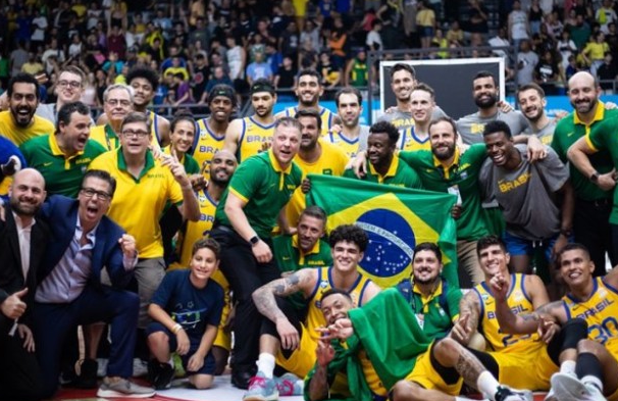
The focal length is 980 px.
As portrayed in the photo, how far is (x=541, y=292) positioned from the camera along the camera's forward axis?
646 centimetres

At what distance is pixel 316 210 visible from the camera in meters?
7.00

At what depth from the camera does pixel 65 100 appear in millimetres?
7668

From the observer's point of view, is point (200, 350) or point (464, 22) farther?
point (464, 22)

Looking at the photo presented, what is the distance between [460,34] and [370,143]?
38.7ft

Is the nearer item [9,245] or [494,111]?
[9,245]

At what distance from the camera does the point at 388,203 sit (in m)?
7.49

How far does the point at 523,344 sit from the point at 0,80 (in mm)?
16130

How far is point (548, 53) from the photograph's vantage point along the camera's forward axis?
1740cm

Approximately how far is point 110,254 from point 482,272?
2698 mm

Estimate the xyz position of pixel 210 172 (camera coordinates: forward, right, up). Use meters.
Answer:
(7.75, -0.78, 0.22)

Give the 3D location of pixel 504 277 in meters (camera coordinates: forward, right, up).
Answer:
(6.05, 1.21, -0.47)

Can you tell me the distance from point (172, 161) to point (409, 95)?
8.59 feet

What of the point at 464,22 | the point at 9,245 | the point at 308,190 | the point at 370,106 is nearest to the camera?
the point at 9,245

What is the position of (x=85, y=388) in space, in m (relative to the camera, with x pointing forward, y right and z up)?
(6.85, -1.55, -1.30)

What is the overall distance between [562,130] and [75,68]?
384 centimetres

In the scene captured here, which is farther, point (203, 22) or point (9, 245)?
point (203, 22)

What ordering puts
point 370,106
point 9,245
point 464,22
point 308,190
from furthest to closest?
point 464,22 > point 370,106 > point 308,190 > point 9,245

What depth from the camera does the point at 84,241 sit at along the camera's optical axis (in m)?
6.52

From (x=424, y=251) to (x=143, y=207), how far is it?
203 centimetres

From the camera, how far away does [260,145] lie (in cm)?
799

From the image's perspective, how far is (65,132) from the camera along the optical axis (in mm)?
6902

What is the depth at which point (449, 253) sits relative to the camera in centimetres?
718
